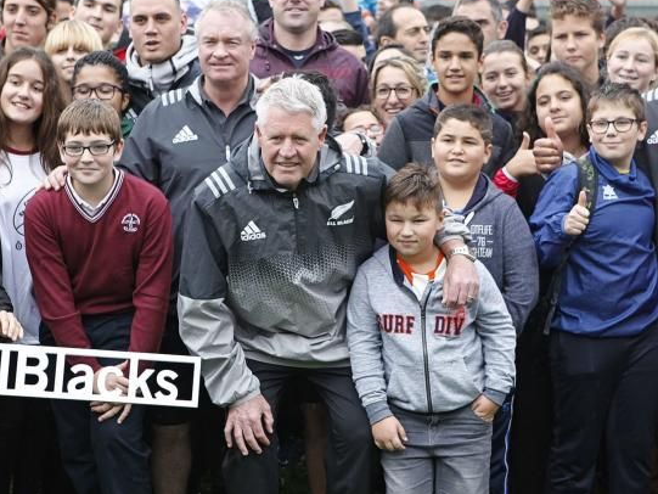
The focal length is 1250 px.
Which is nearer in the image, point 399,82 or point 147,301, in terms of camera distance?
point 147,301

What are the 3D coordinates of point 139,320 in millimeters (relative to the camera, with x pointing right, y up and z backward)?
(-762, -295, -5038)

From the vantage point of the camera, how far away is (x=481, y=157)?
203 inches

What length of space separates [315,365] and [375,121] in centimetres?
155

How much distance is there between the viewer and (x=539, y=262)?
5.30m

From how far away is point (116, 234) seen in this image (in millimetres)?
5043

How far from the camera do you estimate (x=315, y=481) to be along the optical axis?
5574 mm

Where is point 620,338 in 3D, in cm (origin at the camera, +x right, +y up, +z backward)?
(123, -39, -526)

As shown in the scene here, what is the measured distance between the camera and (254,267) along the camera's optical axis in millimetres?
4968

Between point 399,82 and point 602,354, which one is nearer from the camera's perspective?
point 602,354

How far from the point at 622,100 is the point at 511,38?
8.45 feet

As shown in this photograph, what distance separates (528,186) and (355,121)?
39.1 inches

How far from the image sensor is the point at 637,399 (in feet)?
17.5

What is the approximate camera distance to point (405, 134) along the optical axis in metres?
5.63

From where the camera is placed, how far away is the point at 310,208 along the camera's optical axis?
4.94 metres

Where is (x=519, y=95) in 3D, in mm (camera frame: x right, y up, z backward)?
(915, 726, -5964)

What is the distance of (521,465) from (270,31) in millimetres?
2698

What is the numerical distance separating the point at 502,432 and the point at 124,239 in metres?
1.75

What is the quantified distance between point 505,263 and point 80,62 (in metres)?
2.24

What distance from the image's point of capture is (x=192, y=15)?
9828 mm
